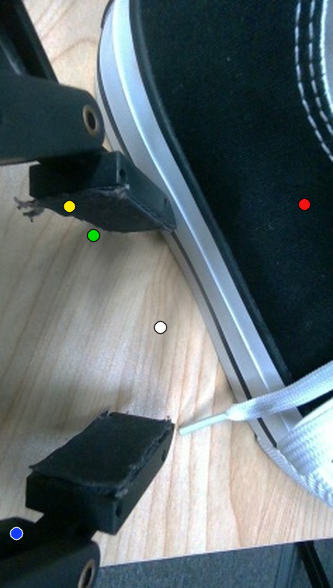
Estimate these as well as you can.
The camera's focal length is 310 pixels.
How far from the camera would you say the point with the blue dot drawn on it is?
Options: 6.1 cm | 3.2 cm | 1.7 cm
6.1 cm
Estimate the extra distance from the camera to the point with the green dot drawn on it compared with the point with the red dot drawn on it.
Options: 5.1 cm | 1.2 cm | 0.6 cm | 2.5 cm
2.5 cm
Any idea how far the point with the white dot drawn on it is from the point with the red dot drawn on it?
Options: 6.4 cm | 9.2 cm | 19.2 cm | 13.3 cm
6.4 cm
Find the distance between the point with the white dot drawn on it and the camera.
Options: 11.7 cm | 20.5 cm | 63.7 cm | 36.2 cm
11.7 cm
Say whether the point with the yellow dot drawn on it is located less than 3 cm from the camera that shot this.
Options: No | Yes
No
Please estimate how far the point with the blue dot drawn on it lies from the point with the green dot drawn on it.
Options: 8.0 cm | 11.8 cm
8.0 cm
